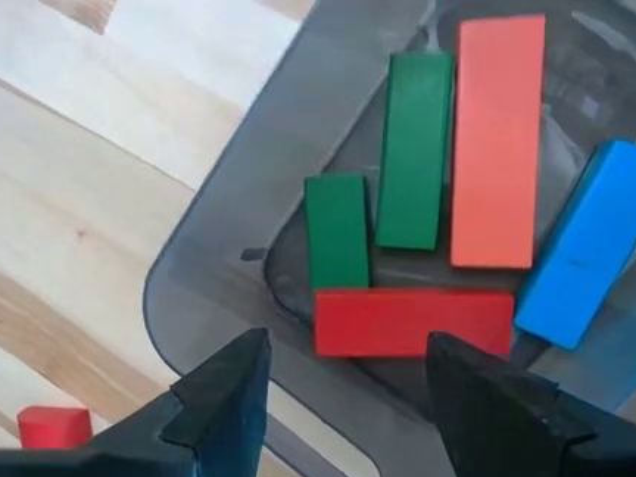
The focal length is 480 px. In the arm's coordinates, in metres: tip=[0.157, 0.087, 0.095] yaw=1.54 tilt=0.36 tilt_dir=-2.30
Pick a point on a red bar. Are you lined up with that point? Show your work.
Red bar: at (374, 323)
Going straight down, the gripper lands at: (387, 293)
Offset right in the picture: about -0.004 m
Offset up in the picture: about -0.011 m
Picture right, in the arm's axes = (cos(yaw), sin(yaw)) = (cos(1.54), sin(1.54)) = (0.031, 1.000)
Picture up, in the arm's axes = (-sin(yaw), cos(yaw)) = (-1.000, 0.031)
Move = offset right * picture right + offset up * picture up = -0.004 * (0.031, 1.000) + (-0.011) * (-1.000, 0.031) = (0.011, -0.004) m
Goal = tip + move = (0.157, 0.087) + (0.011, -0.004) = (0.168, 0.083) m
Distance to move = sqrt(0.011^2 + (-0.004)^2) = 0.012 m
Lined up (within 0.02 m)? 0.012 < 0.02, so yes
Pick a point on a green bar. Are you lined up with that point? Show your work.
Green bar: at (417, 125)
Going straight down, the gripper lands at: (387, 293)
Offset right in the picture: about 0.009 m
Offset up in the picture: about 0.063 m
Picture right, in the arm's axes = (cos(yaw), sin(yaw)) = (cos(1.54), sin(1.54)) = (0.031, 1.000)
Picture up, in the arm's axes = (-sin(yaw), cos(yaw)) = (-1.000, 0.031)
Move = offset right * picture right + offset up * picture up = 0.009 * (0.031, 1.000) + 0.063 * (-1.000, 0.031) = (-0.063, 0.011) m
Goal = tip + move = (0.157, 0.087) + (-0.063, 0.011) = (0.094, 0.098) m
Distance to move = sqrt((-0.063)^2 + 0.011^2) = 0.064 m
Lined up (within 0.02 m)? 0.064 >= 0.02, so no
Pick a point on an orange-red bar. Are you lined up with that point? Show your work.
Orange-red bar: at (501, 43)
Going straight down, the gripper lands at: (387, 293)
Offset right in the picture: about 0.037 m
Offset up in the picture: about 0.091 m
Picture right, in the arm's axes = (cos(yaw), sin(yaw)) = (cos(1.54), sin(1.54)) = (0.031, 1.000)
Picture up, in the arm's axes = (-sin(yaw), cos(yaw)) = (-1.000, 0.031)
Move = offset right * picture right + offset up * picture up = 0.037 * (0.031, 1.000) + 0.091 * (-1.000, 0.031) = (-0.090, 0.040) m
Goal = tip + move = (0.157, 0.087) + (-0.090, 0.040) = (0.067, 0.127) m
Distance to move = sqrt((-0.090)^2 + 0.040^2) = 0.098 m
Lined up (within 0.02 m)? 0.098 >= 0.02, so no
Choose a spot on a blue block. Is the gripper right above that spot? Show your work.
Blue block: at (629, 175)
Going straight down, the gripper lands at: (387, 293)
Offset right in the picture: about 0.082 m
Offset up in the picture: about 0.045 m
Picture right, in the arm's axes = (cos(yaw), sin(yaw)) = (cos(1.54), sin(1.54)) = (0.031, 1.000)
Picture up, in the arm's axes = (-sin(yaw), cos(yaw)) = (-1.000, 0.031)
Move = offset right * picture right + offset up * picture up = 0.082 * (0.031, 1.000) + 0.045 * (-1.000, 0.031) = (-0.042, 0.083) m
Goal = tip + move = (0.157, 0.087) + (-0.042, 0.083) = (0.115, 0.170) m
Distance to move = sqrt((-0.042)^2 + 0.083^2) = 0.093 m
Lined up (within 0.02 m)? 0.093 >= 0.02, so no
